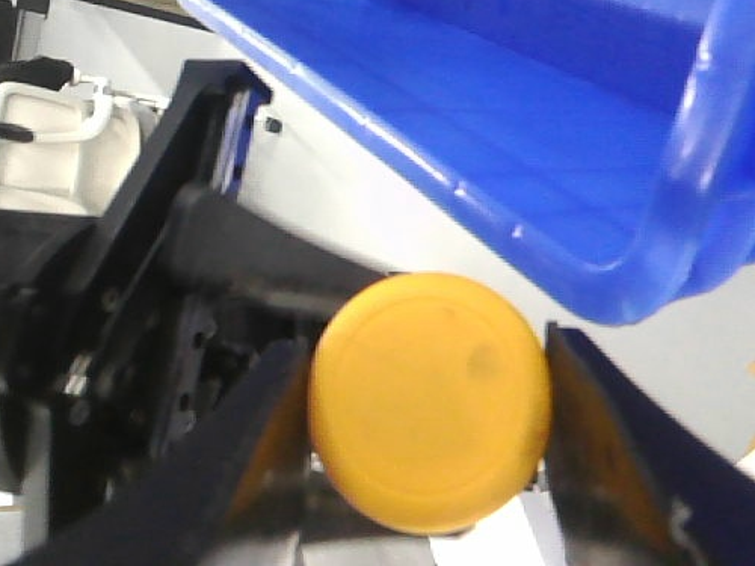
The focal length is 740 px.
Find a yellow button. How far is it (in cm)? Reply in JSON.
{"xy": [429, 411], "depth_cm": 11.2}
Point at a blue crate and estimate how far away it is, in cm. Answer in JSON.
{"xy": [634, 71], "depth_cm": 37.1}
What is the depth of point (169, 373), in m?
0.187
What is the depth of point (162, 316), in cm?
18.9
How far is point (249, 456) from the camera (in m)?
0.081
